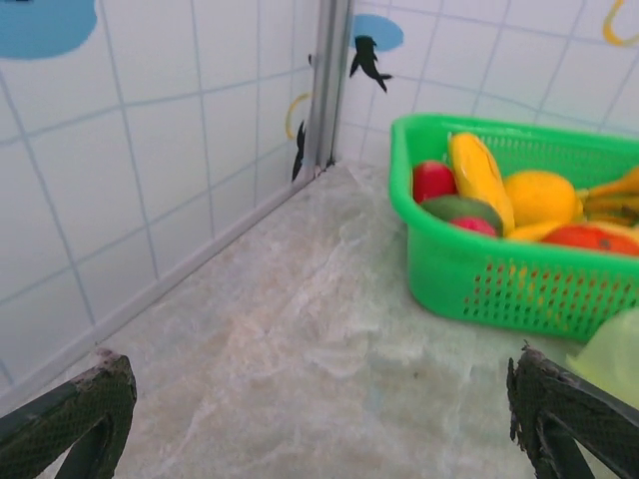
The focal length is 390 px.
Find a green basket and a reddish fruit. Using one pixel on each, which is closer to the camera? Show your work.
Green basket: pixel (469, 276), depth: about 26.4 cm
Reddish fruit: pixel (477, 222), depth: about 29.4 cm
Compare the depths: 26.4 < 29.4
Closer: green basket
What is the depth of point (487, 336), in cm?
29.9
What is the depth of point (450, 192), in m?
0.40
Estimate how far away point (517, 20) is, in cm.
43.2
